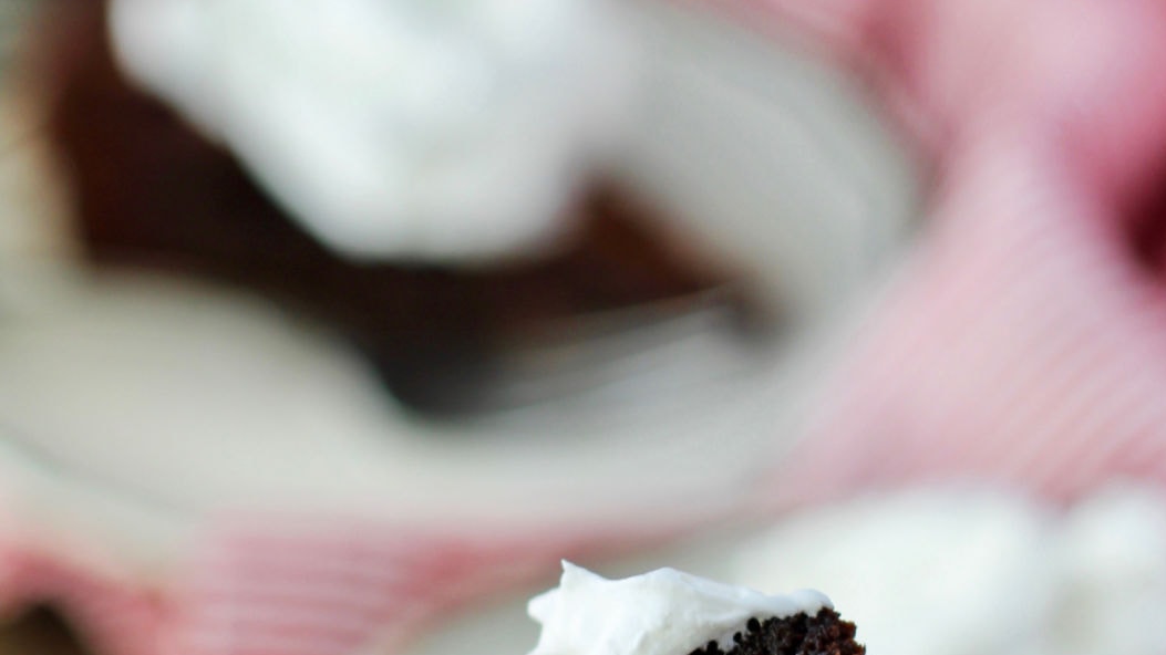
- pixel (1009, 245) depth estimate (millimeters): 374
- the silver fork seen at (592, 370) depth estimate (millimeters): 421
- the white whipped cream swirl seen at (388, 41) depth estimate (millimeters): 412
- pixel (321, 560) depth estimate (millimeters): 349
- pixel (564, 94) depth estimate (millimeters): 426
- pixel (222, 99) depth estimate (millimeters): 425
